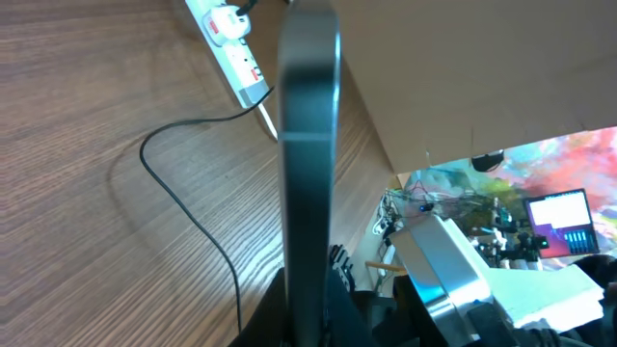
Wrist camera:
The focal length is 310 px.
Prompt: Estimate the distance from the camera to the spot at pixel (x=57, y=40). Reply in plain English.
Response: The distance from the camera to the spot at pixel (x=57, y=40) is 33cm.

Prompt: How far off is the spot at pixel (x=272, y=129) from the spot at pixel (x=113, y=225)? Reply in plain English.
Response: Going straight from the spot at pixel (x=113, y=225) to the spot at pixel (x=272, y=129) covers 29cm.

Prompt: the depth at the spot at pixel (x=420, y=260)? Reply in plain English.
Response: Seen from the camera, the spot at pixel (x=420, y=260) lies at a depth of 13cm.

